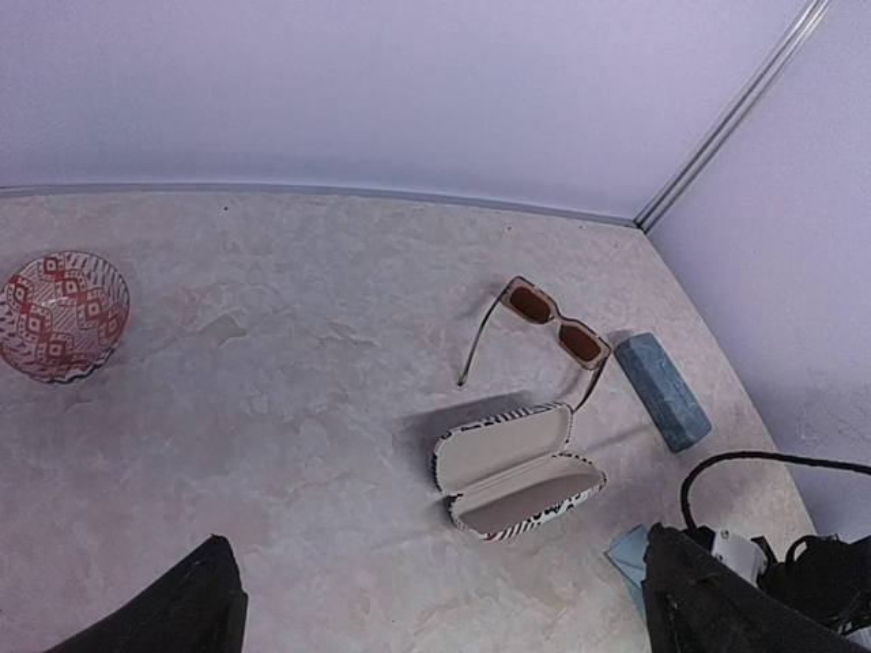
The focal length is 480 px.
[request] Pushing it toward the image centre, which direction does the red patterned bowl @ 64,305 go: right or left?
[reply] right
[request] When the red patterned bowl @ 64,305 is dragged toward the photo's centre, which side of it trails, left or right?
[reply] left
